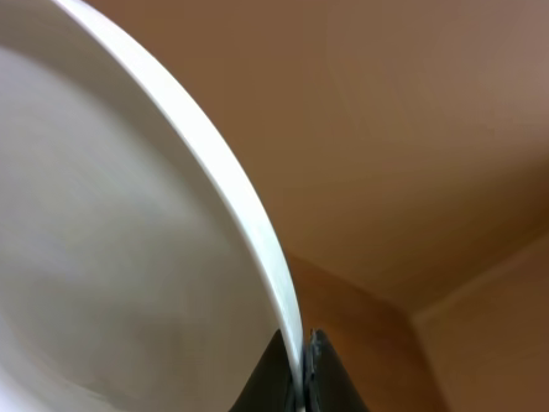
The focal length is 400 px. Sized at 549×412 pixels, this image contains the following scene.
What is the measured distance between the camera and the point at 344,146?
60.4cm

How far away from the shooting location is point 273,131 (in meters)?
0.57

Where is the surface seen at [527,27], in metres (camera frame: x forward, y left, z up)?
(0.512, -0.340, 0.240)

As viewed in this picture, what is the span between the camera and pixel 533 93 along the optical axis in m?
0.58

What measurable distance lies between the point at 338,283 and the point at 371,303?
4.32 inches

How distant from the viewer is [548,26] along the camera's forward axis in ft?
1.69

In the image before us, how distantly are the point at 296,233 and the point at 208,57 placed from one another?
34.6 cm

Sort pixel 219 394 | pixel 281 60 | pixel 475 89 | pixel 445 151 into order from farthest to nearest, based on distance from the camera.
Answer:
pixel 445 151, pixel 475 89, pixel 281 60, pixel 219 394

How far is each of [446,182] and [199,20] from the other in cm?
48.2

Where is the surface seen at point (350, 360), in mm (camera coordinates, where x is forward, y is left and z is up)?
(669, -128, -259)

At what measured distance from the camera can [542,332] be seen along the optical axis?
75.5 centimetres

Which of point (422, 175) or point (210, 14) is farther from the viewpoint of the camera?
point (422, 175)

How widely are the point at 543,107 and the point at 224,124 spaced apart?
0.50 metres

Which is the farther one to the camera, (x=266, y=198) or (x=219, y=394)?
(x=266, y=198)

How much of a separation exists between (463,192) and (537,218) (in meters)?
0.22

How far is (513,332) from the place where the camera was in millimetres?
790

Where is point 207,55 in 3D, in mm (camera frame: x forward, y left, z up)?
(484, 80, 181)

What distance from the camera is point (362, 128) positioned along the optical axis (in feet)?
1.92

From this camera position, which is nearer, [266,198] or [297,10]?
[297,10]

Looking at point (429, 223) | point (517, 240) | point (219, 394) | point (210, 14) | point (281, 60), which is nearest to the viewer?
point (219, 394)

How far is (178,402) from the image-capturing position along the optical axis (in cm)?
13.5

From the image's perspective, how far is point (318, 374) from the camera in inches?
2.73

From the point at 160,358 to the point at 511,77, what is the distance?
62.1 centimetres
